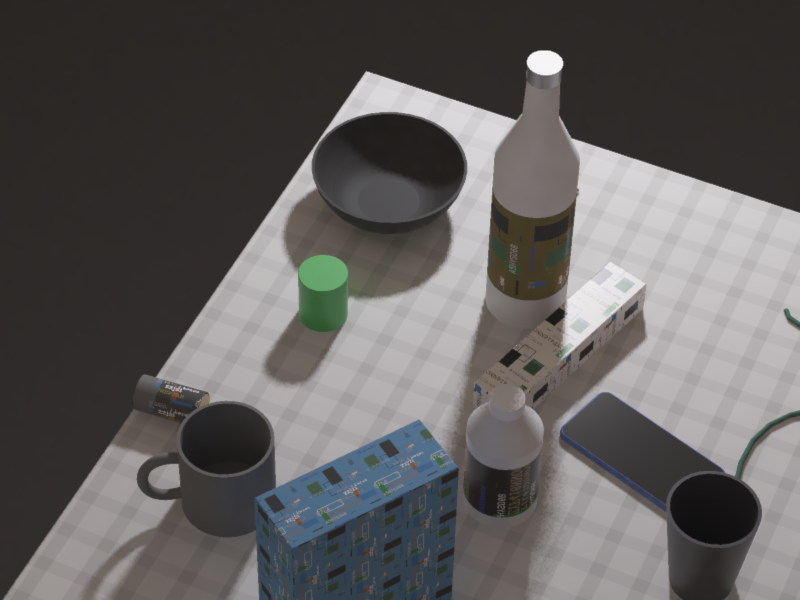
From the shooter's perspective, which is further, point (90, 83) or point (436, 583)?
point (90, 83)

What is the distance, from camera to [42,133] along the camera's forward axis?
3760mm

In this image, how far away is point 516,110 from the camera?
3811 millimetres

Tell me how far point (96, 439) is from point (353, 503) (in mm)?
1529

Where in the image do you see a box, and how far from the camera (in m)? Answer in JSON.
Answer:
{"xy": [566, 337], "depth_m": 2.218}

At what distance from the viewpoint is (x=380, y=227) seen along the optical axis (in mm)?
2297

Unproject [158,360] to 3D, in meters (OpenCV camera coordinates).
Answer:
(-0.342, 0.086, 3.460)

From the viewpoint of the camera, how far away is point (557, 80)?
6.801 ft

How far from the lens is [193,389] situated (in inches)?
85.70

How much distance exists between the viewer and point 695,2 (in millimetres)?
3987

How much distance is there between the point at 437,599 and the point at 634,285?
1.304ft

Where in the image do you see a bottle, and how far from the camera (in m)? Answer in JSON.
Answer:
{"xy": [502, 459], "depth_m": 2.047}

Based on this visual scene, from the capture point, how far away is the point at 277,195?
12.074 ft

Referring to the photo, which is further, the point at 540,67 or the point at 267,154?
the point at 267,154

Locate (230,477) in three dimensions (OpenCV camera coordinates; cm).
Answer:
(-14.2, 14.9, 204.5)

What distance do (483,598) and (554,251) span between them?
0.33 metres

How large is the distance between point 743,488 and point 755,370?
234 millimetres

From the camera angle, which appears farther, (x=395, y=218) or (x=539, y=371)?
(x=395, y=218)

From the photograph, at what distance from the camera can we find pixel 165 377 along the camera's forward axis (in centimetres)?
222.5
